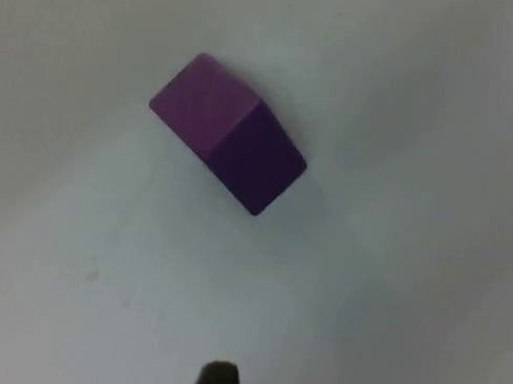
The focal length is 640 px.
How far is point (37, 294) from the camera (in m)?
0.23
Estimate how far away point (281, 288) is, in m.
0.24
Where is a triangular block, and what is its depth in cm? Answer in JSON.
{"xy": [228, 134], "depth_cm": 20.5}
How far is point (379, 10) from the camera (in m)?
0.24
